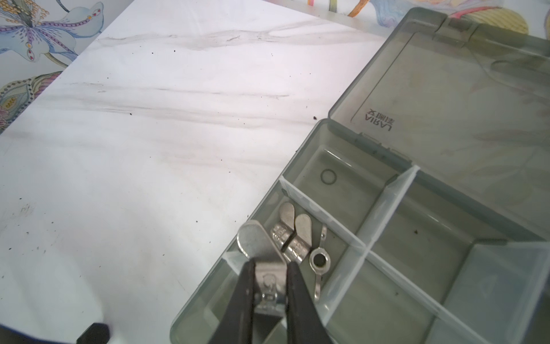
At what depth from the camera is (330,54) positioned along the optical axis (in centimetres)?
24.7

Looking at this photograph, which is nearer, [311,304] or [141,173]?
[311,304]

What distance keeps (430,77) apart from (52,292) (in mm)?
474

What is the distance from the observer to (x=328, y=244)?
0.569 feet

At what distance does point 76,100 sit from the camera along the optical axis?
0.32m

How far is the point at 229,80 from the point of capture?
0.875 ft

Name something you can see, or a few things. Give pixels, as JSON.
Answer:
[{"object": "silver wing nut", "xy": [258, 246]}]

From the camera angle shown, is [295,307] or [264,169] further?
[264,169]

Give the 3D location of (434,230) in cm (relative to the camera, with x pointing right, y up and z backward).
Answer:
(14.0, -5.4, -16.2)

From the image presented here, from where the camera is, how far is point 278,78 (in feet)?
0.82

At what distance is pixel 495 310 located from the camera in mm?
110

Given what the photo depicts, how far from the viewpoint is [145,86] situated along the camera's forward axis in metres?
0.30

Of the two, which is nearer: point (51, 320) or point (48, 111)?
point (51, 320)

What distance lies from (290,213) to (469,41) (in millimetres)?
270

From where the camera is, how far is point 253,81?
0.846 ft

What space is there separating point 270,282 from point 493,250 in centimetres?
16.7

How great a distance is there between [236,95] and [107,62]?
0.27 metres

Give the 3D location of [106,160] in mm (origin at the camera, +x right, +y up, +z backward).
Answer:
(-220, 2, -263)
